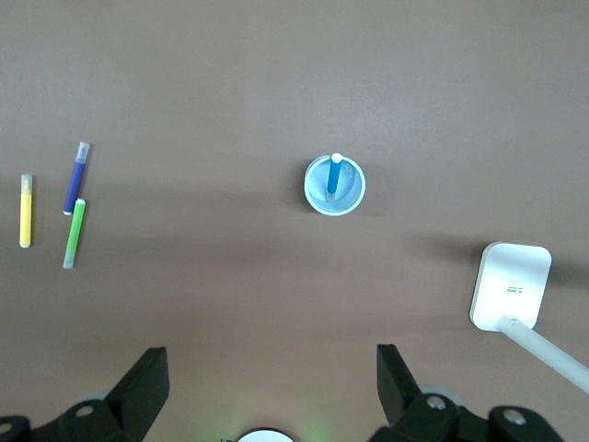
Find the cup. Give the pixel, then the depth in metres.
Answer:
(350,195), 0.588 metres

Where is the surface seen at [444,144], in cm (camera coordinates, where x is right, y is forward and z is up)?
(25.4, 61.1, 13.5)

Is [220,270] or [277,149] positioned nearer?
[277,149]

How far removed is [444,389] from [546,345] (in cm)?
23.1

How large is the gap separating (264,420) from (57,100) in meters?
0.711

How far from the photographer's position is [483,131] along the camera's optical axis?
0.605 metres

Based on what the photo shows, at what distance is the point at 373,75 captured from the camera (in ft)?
1.937

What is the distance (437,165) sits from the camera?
0.618m

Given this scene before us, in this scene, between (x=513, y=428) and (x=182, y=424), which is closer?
(x=513, y=428)

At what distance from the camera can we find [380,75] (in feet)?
1.936

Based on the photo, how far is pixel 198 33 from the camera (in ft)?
1.903

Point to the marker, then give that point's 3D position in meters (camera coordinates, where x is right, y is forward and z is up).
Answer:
(332, 178), at (0.058, 0.572, 0.071)

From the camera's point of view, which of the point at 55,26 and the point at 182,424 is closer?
the point at 55,26

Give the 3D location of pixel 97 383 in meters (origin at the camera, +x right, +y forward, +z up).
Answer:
(-0.401, 0.709, -0.323)

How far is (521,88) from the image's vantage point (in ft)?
1.939

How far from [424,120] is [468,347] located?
43.9cm

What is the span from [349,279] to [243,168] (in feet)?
0.911

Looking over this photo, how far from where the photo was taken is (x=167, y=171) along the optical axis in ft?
2.048

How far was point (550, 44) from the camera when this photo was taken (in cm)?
57.7
